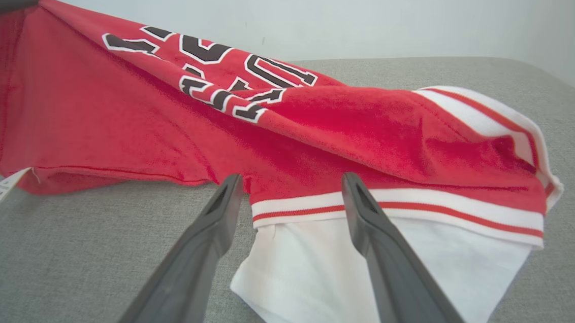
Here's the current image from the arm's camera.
Input: Can you tell me which is farther away, the surface at 200,200 or the surface at 482,322?
Output: The surface at 200,200
Input: Okay, the surface at 106,256 versus the jersey located at 127,124: which one's closer to the camera?
Output: The surface at 106,256
Input: Could you work out the distance between the jersey located at 127,124 and the surface at 445,44?
Output: 0.618m
Input: Check which of the surface at 574,170 and the surface at 362,8 is farther from the camera.
Output: The surface at 362,8
Input: whats closer to the camera the surface at 445,44 or the surface at 188,155
Output: The surface at 188,155
